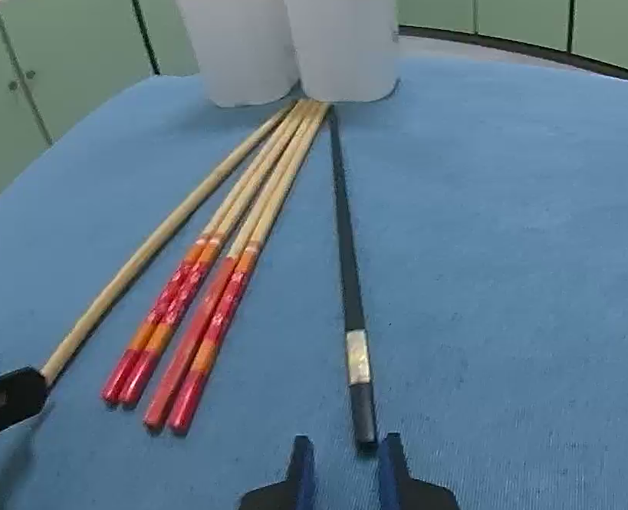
Q1. I need to know which of the spot at (483, 196) and the spot at (521, 136) is farther from the camera. Tell me briefly.
A1. Farther: the spot at (521, 136)

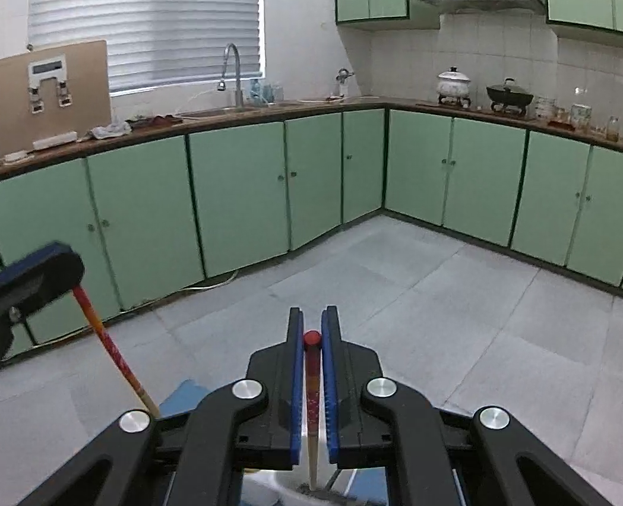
Q2. I need to know which of the spot at (125, 8) and the spot at (384, 227) is farther from the camera. Tell me briefly.
A2. Farther: the spot at (384, 227)

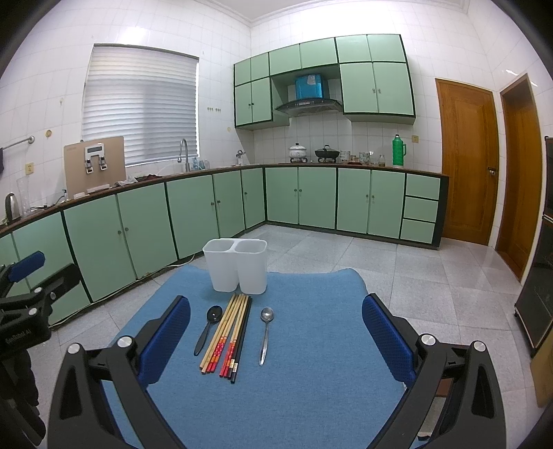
Q3. I need to know which of the spot at (271, 224) and the spot at (249, 323) is farther from the camera. Tell me briefly.
A3. Farther: the spot at (271, 224)

